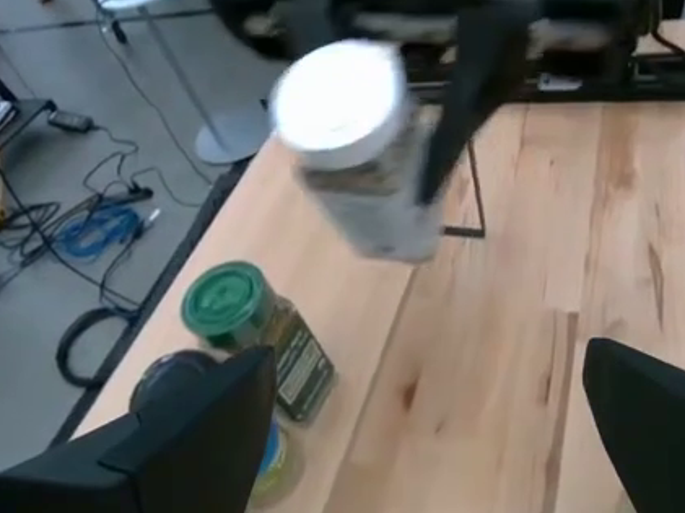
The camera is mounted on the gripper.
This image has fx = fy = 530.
Nudge the green-lidded jar located at <238, 315> a little leftward in the picture: are the white-capped jar located at <345, 114> and the green-lidded jar located at <238, 315> then closer together or further apart?
Further apart.
Which way, rightward or leftward in the camera's view, must the green-lidded jar located at <238, 315> be slid to knock into the white-capped jar located at <345, 114>?
Rightward.
Using a heat-style depth colormap where near is light and far is dark, would the green-lidded jar located at <238, 315> or the white-capped jar located at <345, 114> be the lighter patch? Answer the white-capped jar located at <345, 114> or the green-lidded jar located at <238, 315>.
The white-capped jar.
If the green-lidded jar located at <238, 315> were moved to exactly where the white-capped jar located at <345, 114> is, would it look smaller in the photo?
No.
